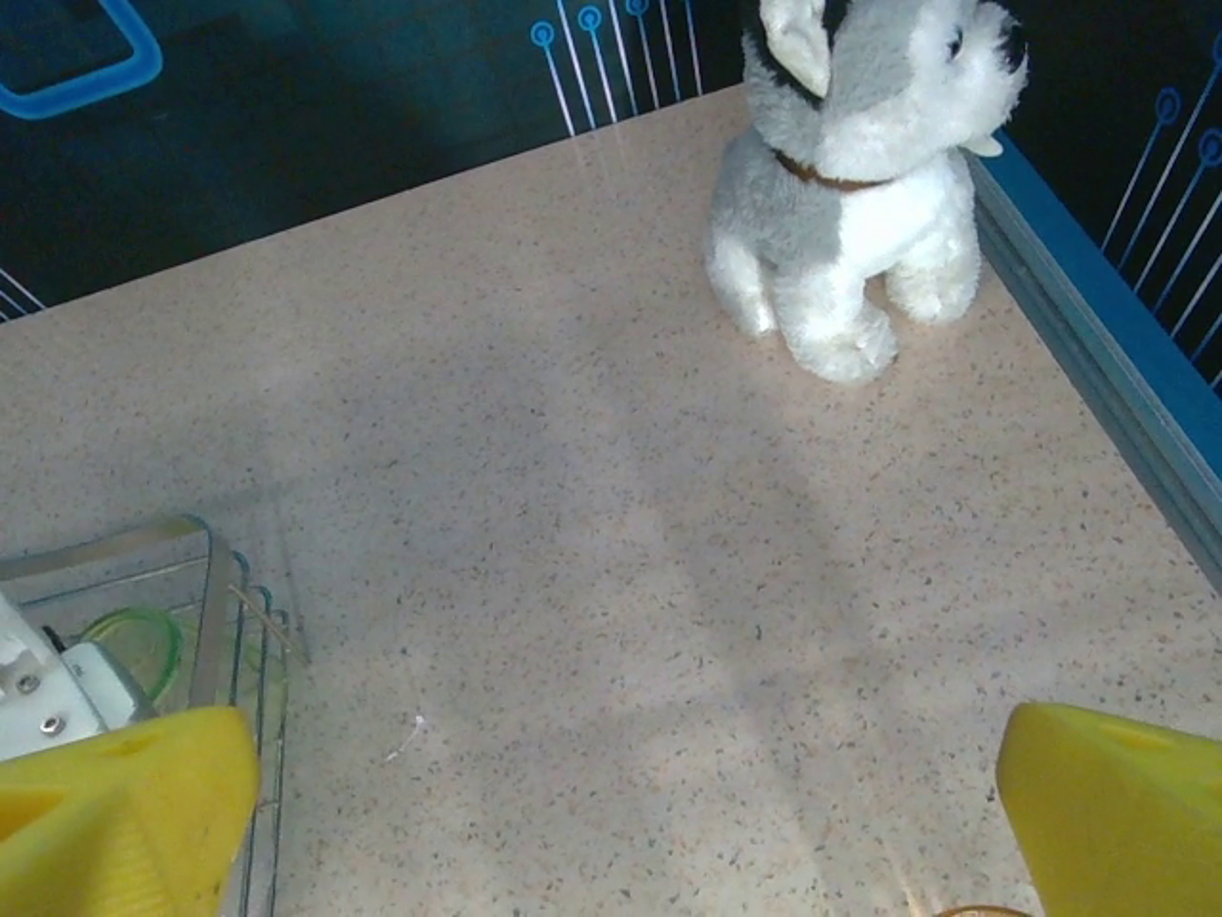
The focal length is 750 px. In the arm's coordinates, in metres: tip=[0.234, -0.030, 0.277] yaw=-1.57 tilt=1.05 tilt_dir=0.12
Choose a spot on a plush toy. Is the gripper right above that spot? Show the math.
Plush toy: pixel (862, 172)
Spot straight below the gripper: (758, 892)
Gap right in the image ≈ 0.084 m
Gap up in the image ≈ 0.271 m
Image right, in the arm's axes = (cos(yaw), sin(yaw)) = (cos(-1.57), sin(-1.57)) = (0.001, -1.000)
Image up, in the arm's axes = (-sin(yaw), cos(yaw)) = (1.000, 0.001)
Move = gap right * image right + gap up * image up = 0.084 * (0.001, -1.000) + 0.271 * (1.000, 0.001) = (0.271, -0.084) m
Goal = tip + move = (0.234, -0.030) + (0.271, -0.084) = (0.505, -0.114) m
Distance to move = sqrt(0.271^2 + (-0.084)^2) = 0.284 m
Lined up (within 0.02 m)? 0.284 >= 0.02, so no
